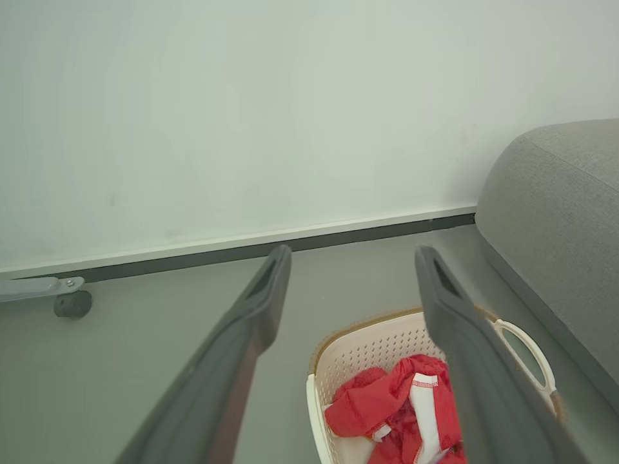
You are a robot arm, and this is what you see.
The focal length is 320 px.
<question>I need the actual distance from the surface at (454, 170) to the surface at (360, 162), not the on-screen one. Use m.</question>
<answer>0.248 m</answer>
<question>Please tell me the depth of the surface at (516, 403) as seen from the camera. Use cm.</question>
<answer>6.1 cm</answer>
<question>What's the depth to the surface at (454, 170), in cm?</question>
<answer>75.2 cm</answer>
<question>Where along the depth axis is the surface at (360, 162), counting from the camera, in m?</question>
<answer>0.710 m</answer>
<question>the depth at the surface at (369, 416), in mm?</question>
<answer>418 mm</answer>
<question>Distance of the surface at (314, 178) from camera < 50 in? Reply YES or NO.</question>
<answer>YES</answer>
